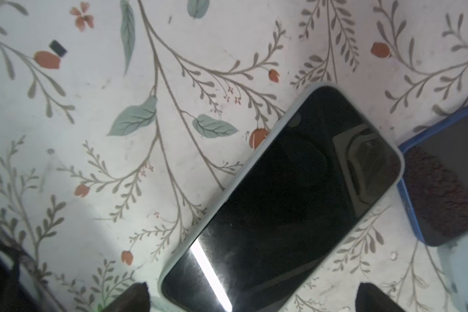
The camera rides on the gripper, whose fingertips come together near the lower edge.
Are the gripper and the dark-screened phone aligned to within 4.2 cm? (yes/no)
Yes.
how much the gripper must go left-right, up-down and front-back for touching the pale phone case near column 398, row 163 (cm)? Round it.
9 cm to the right, 3 cm up, 6 cm forward.
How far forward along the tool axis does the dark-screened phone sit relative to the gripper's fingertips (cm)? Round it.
Around 4 cm.
